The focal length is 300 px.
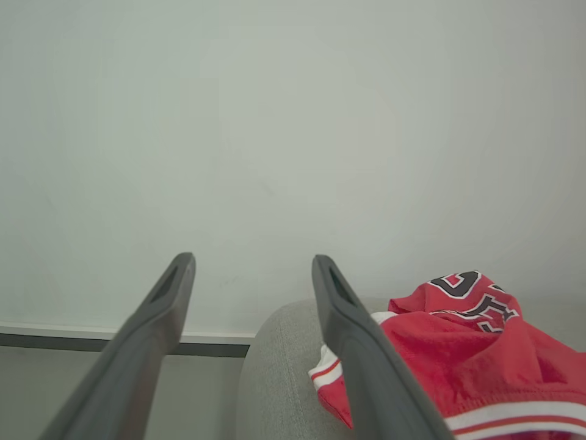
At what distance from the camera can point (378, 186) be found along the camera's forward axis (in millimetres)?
646

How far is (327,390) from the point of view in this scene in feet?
0.74

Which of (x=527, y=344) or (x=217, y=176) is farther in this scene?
(x=217, y=176)

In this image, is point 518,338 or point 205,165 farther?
point 205,165

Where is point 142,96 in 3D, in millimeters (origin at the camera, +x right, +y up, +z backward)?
(-265, 217, -513)

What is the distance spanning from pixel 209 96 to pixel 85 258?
42.1 cm

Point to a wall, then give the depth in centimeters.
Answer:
[234,153], 57.3 centimeters

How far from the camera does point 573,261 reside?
0.80 metres

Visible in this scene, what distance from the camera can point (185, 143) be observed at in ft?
1.81

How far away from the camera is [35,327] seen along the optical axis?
603 millimetres

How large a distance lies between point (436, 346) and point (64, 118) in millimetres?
642

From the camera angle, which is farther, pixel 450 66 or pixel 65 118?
pixel 450 66

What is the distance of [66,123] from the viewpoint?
50.1cm

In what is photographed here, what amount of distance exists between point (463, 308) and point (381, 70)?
1.492 feet

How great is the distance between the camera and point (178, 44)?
499 millimetres

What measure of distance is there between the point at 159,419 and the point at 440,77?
2.750ft

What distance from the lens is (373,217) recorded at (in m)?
0.67

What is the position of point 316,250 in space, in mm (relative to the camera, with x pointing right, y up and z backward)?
(50, -67, -672)
